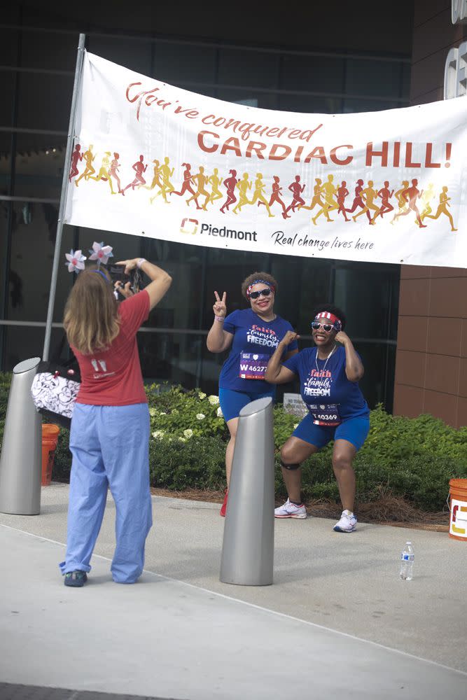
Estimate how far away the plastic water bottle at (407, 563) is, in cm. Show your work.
Opposite edges: (408, 541), (406, 581)
Physical size ≈ 23.9 cm
Size in pixels = √((408 - 406)² + (581 - 541)²) = 40 px
Focal length ≈ 1040 px
Distance = focal length × physical size / size in pixels = 1040 × 23.9 / 40 = 621.4 cm
